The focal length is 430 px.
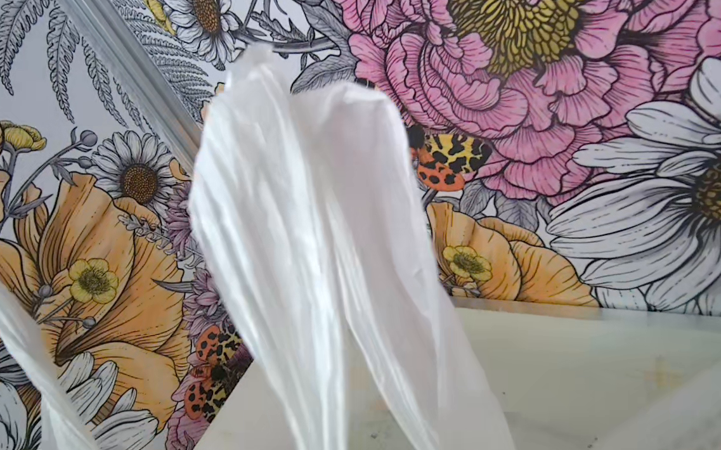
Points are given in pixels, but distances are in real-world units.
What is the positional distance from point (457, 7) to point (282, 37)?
7.76 inches

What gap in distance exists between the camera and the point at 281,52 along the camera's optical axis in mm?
480

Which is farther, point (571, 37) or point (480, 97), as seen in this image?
point (480, 97)

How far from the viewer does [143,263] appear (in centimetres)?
60.2

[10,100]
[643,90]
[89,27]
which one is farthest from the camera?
[89,27]

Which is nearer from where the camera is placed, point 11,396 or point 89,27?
point 11,396

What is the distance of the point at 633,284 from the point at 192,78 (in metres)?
0.578

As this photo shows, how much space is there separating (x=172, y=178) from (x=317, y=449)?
640mm

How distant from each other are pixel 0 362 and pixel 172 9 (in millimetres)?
444

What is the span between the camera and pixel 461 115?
424mm

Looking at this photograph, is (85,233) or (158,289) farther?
(158,289)

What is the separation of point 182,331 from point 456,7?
21.89 inches

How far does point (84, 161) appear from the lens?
549mm

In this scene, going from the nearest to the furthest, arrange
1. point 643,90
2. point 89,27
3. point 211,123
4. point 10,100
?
point 211,123 < point 643,90 < point 10,100 < point 89,27

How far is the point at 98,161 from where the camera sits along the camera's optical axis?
1.845 feet

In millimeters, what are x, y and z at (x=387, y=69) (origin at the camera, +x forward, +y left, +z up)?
(431, -25, 142)

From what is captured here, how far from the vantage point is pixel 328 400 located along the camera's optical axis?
3.03 inches

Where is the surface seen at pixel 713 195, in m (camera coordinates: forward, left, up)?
(0.360, -0.279, 0.021)

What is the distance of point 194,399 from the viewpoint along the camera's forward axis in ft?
2.136

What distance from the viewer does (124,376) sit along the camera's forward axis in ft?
1.878

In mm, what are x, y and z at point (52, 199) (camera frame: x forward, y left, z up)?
(519, 393, 30)

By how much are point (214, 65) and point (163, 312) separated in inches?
13.48

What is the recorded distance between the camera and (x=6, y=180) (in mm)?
484
